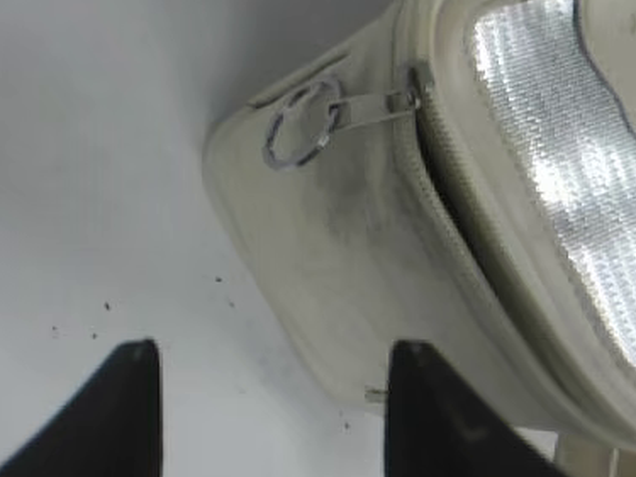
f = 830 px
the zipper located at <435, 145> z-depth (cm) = 20.6
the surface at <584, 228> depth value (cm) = 22.4
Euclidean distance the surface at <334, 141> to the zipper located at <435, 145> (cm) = 3.6
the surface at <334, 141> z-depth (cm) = 23.3
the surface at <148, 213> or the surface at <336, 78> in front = surface at <336, 78>
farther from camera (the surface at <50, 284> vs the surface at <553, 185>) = surface at <50, 284>
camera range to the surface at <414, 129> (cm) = 20.6
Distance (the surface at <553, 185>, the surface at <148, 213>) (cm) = 16.1
